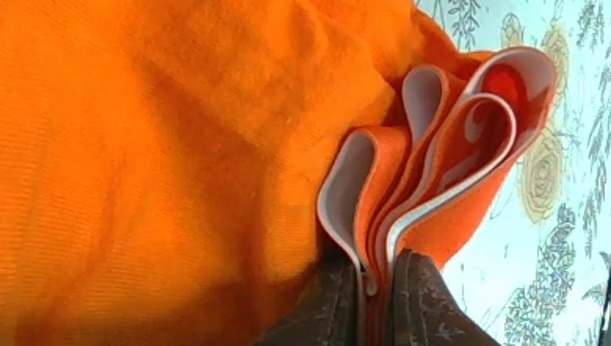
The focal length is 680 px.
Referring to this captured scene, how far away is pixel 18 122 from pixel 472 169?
8.7 cm

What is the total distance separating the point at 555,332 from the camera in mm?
278

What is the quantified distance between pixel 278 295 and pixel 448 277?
0.095 metres

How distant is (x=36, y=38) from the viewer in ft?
0.300

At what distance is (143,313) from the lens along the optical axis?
0.364 feet

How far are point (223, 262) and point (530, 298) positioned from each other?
0.171 meters

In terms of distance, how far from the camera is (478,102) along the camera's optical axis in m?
0.140

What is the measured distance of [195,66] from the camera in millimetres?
107

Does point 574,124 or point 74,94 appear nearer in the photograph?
point 74,94

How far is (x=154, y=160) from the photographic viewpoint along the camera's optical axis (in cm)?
10.9

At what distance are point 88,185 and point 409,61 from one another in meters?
0.074

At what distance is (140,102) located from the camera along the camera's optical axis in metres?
0.106

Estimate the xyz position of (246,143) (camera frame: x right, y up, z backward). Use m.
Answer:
(-0.009, 0.005, -0.114)

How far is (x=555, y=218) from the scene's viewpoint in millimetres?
265

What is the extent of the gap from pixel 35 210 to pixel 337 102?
0.053 m

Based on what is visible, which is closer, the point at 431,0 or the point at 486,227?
the point at 431,0

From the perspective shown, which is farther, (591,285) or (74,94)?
(591,285)

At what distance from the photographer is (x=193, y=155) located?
0.112 meters

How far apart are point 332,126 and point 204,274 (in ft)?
0.114

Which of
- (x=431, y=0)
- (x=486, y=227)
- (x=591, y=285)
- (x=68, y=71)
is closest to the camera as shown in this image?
(x=68, y=71)

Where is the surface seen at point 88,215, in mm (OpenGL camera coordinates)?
(-31, -6, -101)

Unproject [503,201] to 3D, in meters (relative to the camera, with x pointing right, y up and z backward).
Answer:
(0.070, -0.010, -0.229)

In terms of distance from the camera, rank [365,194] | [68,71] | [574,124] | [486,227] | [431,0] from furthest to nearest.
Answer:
[574,124]
[486,227]
[431,0]
[365,194]
[68,71]
